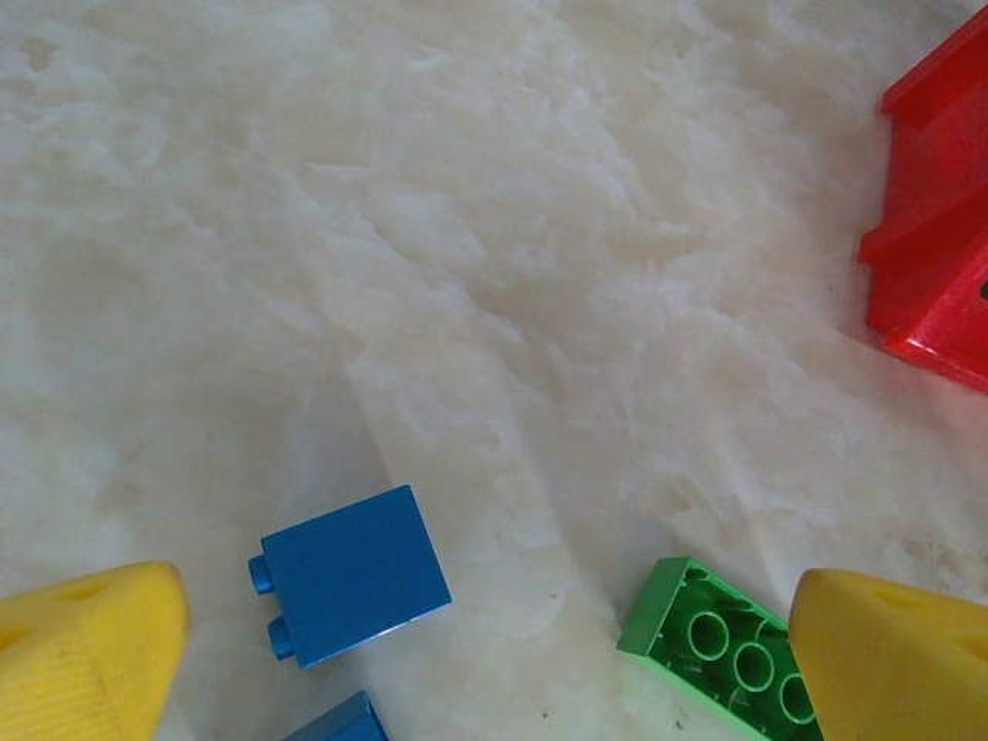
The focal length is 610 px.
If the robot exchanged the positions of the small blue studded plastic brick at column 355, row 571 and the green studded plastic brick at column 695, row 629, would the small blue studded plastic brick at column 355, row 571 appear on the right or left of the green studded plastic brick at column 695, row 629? right
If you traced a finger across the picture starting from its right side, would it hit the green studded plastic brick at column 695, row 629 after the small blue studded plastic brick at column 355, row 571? no
